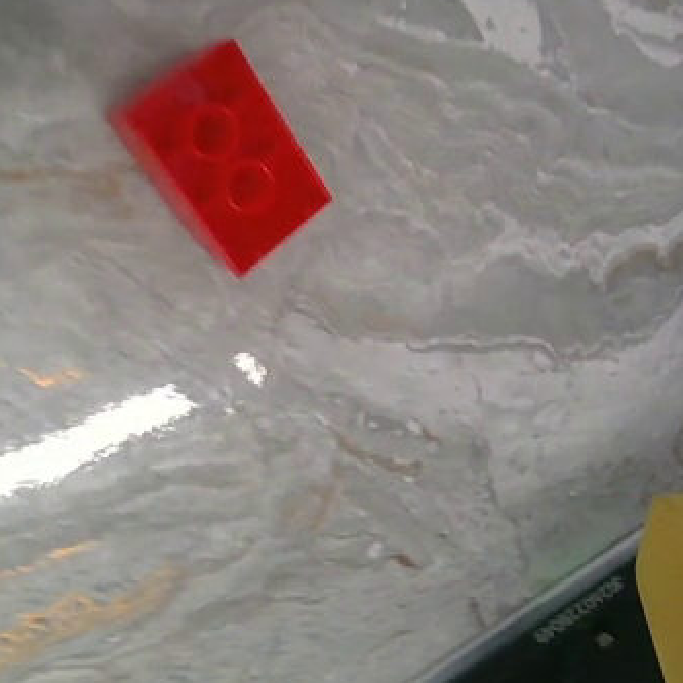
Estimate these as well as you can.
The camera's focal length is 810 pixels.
The approach depth from the fingertips to the red lego brick is about 0.11 m.
